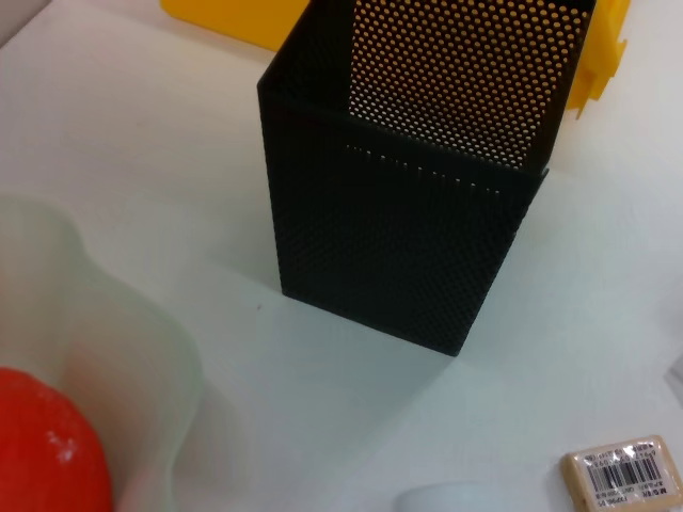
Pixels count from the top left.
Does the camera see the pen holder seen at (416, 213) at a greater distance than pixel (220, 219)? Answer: nope
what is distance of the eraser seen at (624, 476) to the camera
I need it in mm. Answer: The eraser seen at (624, 476) sits about 208 millimeters away.
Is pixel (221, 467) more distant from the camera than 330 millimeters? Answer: nope
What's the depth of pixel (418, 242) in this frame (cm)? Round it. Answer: It's roughly 19 centimeters from the lens.
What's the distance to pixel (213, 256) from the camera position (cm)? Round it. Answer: Close to 26 centimeters.
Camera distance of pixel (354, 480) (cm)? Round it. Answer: Roughly 22 centimeters from the viewpoint.
